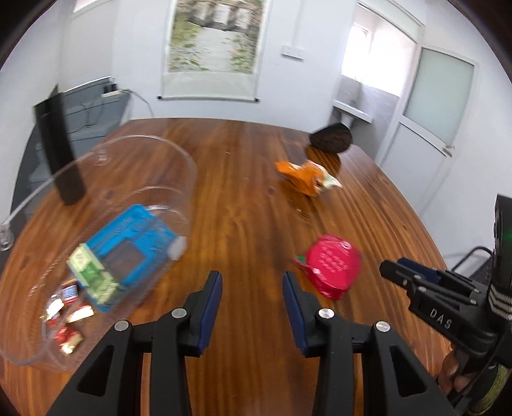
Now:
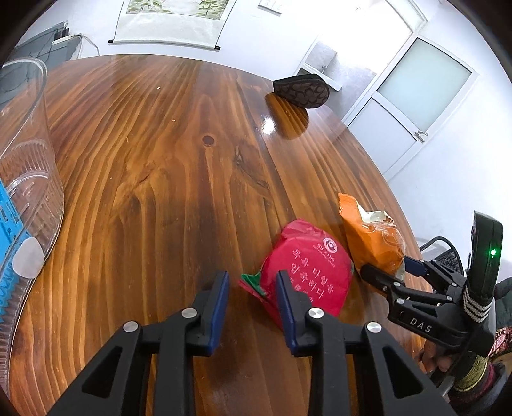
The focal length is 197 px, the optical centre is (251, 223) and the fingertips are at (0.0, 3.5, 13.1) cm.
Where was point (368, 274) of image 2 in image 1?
[387, 270]
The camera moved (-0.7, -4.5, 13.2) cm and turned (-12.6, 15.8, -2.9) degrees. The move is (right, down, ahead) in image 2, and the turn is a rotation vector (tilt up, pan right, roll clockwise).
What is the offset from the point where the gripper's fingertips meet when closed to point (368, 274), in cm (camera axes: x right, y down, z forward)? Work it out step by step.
Match in image 1: (387, 270)
Lens distortion: too large to triangulate
Depth by eye ≈ 17.1 cm
Right of the camera ≈ 11.9 cm
Down from the camera ≈ 5.2 cm
Offset = (right, down, depth) - fingertips = (11.9, 5.2, 17.1) - (0.0, 3.5, 13.1) = (11.9, 1.7, 4.0) cm
Would closing now pinch that exact spot? no
